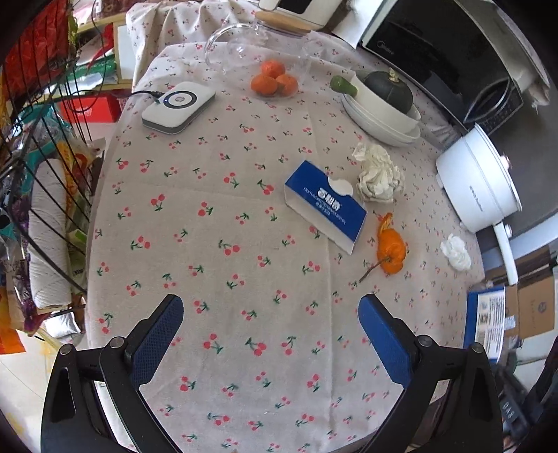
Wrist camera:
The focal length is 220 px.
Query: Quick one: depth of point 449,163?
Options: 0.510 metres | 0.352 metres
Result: 0.352 metres
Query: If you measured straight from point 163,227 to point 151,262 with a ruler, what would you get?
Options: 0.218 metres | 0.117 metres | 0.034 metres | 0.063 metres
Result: 0.034 metres
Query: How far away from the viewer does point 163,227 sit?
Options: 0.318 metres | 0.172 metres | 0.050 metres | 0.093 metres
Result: 0.172 metres
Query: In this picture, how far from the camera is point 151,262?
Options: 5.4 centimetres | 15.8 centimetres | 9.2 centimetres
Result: 15.8 centimetres
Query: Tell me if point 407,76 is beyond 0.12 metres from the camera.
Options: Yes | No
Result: Yes
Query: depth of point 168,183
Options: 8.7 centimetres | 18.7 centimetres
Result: 18.7 centimetres
